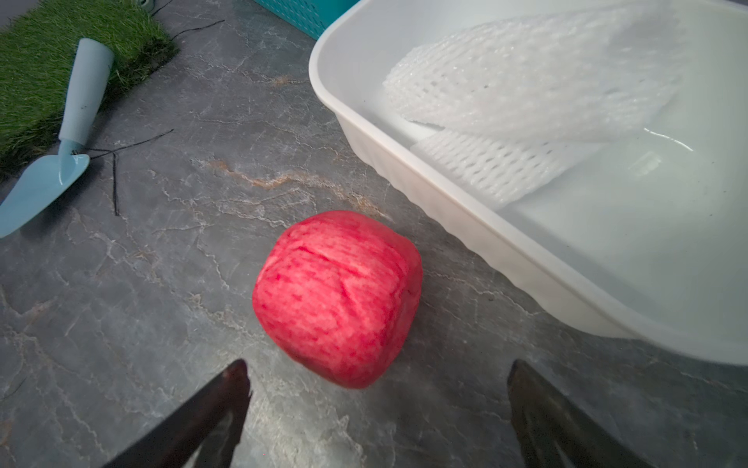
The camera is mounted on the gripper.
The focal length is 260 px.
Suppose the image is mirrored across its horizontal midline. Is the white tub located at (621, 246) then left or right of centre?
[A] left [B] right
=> B
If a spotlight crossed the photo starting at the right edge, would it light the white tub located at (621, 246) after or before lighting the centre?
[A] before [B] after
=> A
